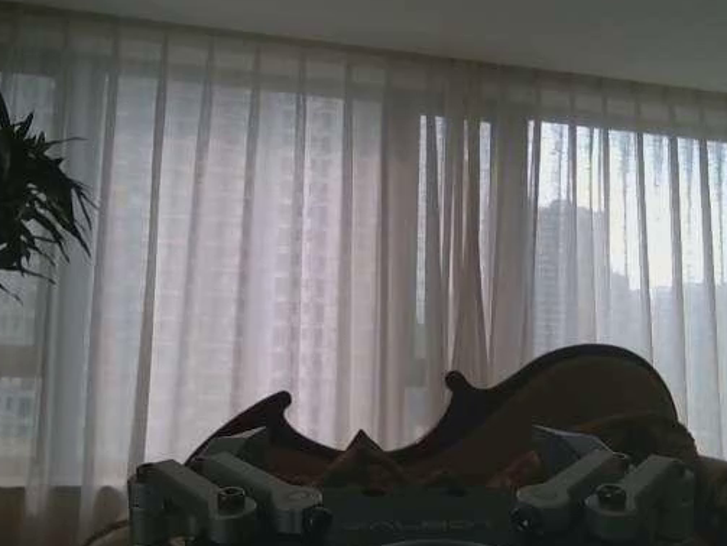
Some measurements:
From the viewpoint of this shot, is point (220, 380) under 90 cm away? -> No.
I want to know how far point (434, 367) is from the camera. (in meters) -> About 2.401 m.
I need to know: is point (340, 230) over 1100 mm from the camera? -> Yes.
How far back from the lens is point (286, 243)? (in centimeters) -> About 237.6 cm.
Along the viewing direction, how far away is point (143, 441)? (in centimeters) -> About 217.1 cm.
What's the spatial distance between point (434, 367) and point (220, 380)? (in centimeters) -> About 88.6 cm.
